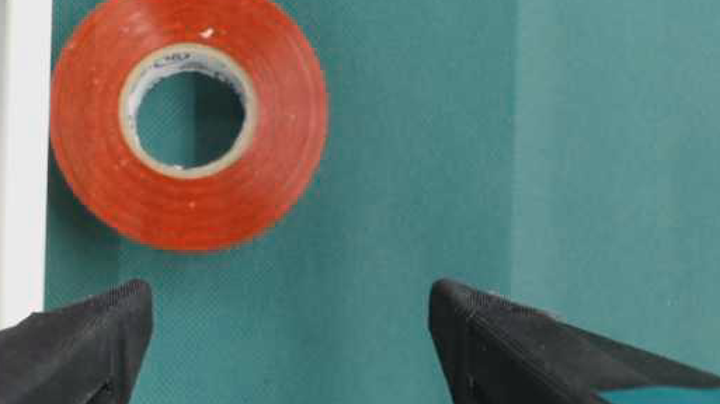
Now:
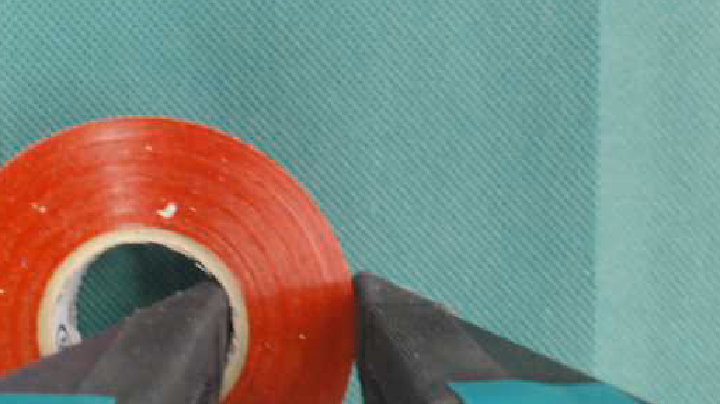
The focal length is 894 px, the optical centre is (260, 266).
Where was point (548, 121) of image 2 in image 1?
[483, 25]
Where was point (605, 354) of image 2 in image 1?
[520, 183]
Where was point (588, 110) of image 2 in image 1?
[510, 20]
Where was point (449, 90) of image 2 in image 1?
[420, 0]
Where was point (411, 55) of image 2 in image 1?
out of view
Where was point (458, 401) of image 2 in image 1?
on the gripper
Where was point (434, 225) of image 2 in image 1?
[406, 86]
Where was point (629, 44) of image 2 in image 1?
out of view
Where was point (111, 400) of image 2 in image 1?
on the gripper
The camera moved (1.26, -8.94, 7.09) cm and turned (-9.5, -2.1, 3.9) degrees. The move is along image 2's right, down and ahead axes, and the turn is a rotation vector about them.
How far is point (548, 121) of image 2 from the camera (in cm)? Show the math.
Match in image 1: (483, 25)
Lens distortion: small
Corrected for the turn = (483, 25) rotated by (9.5, 2.1, -3.9) degrees = (510, -164)
Shift in y = -164 - 121 = -285 px
Pixels from centre = -164 - 266 = -430 px
Depth = (focal length * move down - pixels from centre * move ahead) / shift = (894 * (-8.94) - (-430) * 7.09) / (-285) = (-7992.36 - (-3048.7)) / (-285) = -4943.66 / (-285) = 17.3 cm
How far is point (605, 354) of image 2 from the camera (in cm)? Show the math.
Match in image 1: (520, 183)
Lens distortion: small
Corrected for the turn = (520, 183) rotated by (9.5, 2.1, -3.9) degrees = (553, 8)
Shift in y = 8 - 354 = -346 px
Pixels from centre = 8 - 266 = -258 px
Depth = (focal length * move down - pixels from centre * move ahead) / shift = (894 * (-8.94) - (-258) * 7.09) / (-346) = (-7992.36 - (-1829.22)) / (-346) = -6163.14 / (-346) = 17.8 cm
